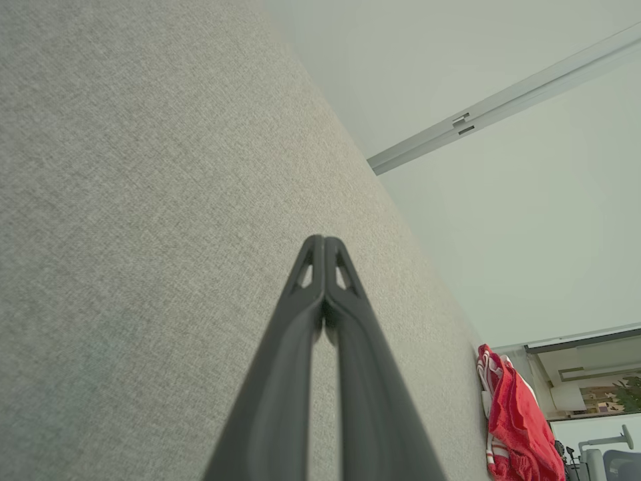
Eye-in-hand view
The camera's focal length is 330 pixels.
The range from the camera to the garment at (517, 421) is 429 millimetres.
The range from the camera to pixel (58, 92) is 134 millimetres.
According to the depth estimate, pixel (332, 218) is 287 millimetres from the camera.
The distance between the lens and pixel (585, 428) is 2862 millimetres.
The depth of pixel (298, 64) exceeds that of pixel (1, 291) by 251 millimetres.
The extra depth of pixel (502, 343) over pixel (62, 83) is 1098 millimetres.
